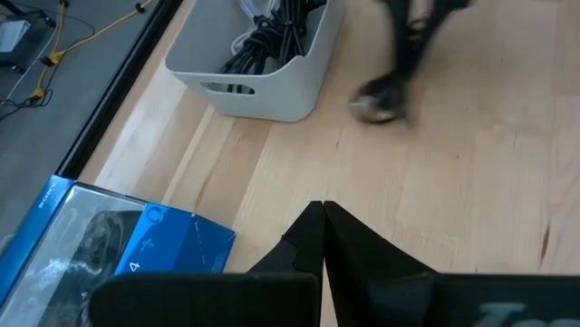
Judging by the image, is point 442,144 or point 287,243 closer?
point 287,243

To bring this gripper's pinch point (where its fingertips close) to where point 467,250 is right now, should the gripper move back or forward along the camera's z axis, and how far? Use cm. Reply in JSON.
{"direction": "forward", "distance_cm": 12.0}

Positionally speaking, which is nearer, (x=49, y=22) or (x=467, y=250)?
(x=467, y=250)

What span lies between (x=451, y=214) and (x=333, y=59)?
0.217 metres

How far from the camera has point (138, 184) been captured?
0.356 m

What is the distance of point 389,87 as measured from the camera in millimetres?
293

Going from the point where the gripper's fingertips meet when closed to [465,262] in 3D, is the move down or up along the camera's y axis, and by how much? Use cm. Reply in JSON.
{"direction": "down", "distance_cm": 5.5}

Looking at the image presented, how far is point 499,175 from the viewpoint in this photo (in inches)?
9.63

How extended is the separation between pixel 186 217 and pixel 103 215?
95 mm

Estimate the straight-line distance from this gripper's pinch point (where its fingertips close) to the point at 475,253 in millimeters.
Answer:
183

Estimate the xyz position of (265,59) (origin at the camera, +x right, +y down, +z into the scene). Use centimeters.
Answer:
(-3.2, -12.5, 34.3)

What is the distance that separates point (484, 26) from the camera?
31.1 centimetres

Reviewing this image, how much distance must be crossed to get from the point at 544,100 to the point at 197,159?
352 millimetres

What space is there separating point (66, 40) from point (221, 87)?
2184 millimetres

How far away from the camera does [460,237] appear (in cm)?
23.5

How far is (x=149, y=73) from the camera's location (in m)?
0.450

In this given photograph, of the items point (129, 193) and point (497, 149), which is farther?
point (129, 193)

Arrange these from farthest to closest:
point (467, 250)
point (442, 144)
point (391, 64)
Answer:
point (391, 64) > point (442, 144) > point (467, 250)

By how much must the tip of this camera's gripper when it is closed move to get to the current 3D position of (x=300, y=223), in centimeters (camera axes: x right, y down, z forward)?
(-0.8, -0.3, -2.5)

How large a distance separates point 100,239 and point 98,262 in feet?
0.066

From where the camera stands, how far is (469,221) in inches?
9.36

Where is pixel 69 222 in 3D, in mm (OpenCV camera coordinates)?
(-205, 52, 267)

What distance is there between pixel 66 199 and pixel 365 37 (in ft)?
1.192

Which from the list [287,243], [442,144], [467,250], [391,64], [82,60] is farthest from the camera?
[82,60]

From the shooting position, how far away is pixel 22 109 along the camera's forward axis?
1.648m

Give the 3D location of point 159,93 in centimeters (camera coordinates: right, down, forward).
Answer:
(-19.3, -10.6, 42.3)

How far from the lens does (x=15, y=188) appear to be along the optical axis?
4.524 feet
